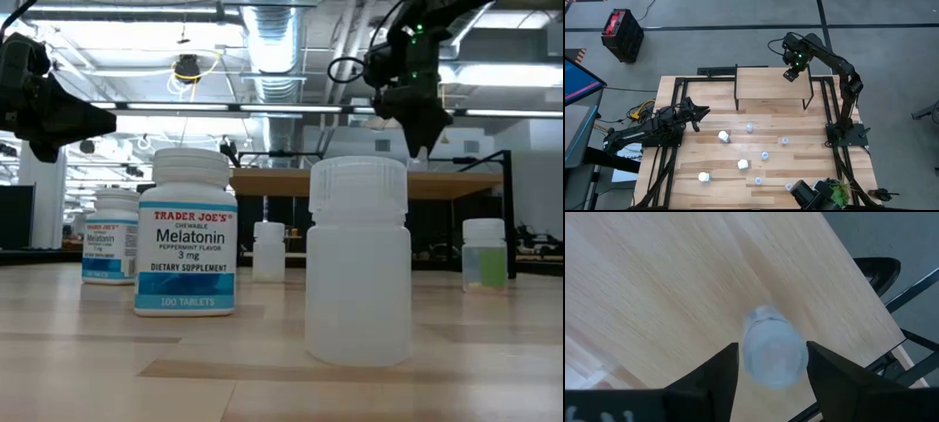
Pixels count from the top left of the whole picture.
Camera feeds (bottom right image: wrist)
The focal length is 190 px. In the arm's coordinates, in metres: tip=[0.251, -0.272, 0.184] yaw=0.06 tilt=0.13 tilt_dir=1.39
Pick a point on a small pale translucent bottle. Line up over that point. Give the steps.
Small pale translucent bottle: pixel (773, 349)
Where the gripper would land: (771, 351)
Offset right in the picture ≈ -0.002 m
Offset up in the picture ≈ 0.008 m
Picture right, in the arm's axes = (cos(yaw), sin(yaw)) = (cos(0.06), sin(0.06)) = (0.998, 0.060)
Picture up, in the arm's axes = (-sin(yaw), cos(yaw)) = (-0.060, 0.998)
Move = offset right × picture right + offset up × picture up = -0.002 × (0.998, 0.060) + 0.008 × (-0.060, 0.998) = (-0.002, 0.008) m
New position = tip + move = (0.251, -0.272) + (-0.002, 0.008) = (0.249, -0.264) m
Distance to move = √((-0.002)² + 0.008²) = 0.008 m
Already lined up (within 0.02 m)? 0.008 < 0.02, so yes
